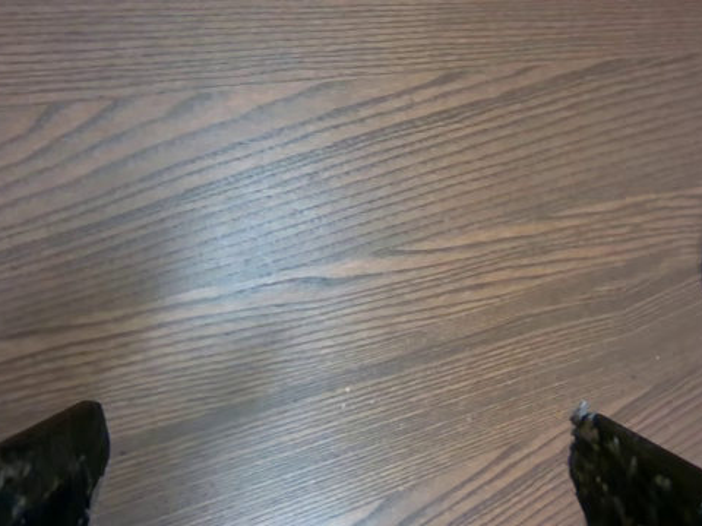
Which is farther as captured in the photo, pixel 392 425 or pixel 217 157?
pixel 392 425

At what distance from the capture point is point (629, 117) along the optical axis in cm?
41.5

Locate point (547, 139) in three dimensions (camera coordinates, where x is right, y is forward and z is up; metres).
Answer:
(0.158, 0.383, 0.100)

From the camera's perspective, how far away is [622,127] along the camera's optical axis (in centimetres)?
41.1

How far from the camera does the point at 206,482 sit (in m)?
0.283

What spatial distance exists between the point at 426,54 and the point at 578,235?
189 millimetres

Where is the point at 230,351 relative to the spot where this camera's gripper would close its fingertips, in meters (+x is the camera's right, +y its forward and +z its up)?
(-0.073, 0.197, -0.021)

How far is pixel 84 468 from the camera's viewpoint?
8.6 centimetres

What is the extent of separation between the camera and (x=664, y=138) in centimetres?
42.9

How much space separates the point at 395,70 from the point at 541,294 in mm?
204

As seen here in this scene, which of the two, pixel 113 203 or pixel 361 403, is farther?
pixel 361 403

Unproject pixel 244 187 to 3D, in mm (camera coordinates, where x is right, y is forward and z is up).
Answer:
(-67, 300, 47)

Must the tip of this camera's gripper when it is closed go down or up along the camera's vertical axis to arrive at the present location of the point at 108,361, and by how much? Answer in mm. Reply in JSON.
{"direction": "down", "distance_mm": 22}

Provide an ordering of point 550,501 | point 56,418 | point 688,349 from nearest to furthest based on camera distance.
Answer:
point 56,418
point 550,501
point 688,349

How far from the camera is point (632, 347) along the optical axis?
40.3cm

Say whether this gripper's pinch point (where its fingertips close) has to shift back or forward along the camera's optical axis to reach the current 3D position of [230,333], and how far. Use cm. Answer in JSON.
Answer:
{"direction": "forward", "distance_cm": 19.7}

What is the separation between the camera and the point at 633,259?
0.409m

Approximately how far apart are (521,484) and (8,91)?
0.426m

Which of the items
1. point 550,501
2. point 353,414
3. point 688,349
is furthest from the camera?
point 688,349

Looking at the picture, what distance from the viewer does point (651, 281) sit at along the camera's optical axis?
41.5cm

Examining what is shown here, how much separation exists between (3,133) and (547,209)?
1.213ft

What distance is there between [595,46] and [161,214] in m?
0.380

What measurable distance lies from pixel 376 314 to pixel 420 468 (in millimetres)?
113

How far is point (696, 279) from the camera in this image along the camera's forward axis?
0.434 meters

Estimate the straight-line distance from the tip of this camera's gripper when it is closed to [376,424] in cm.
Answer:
24.0

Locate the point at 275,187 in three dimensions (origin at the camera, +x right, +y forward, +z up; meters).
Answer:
(-0.049, 0.306, 0.048)
